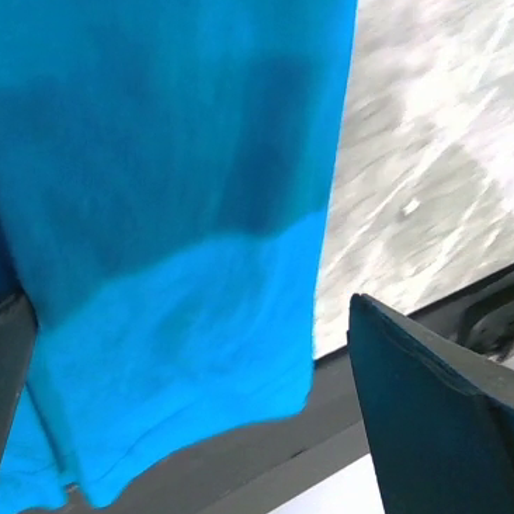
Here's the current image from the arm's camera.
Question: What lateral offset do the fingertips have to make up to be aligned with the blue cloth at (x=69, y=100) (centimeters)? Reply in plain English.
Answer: 2.5 centimetres to the left, more or less.

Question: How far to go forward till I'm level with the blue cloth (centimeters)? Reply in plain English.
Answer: Roughly 1.6 centimetres.

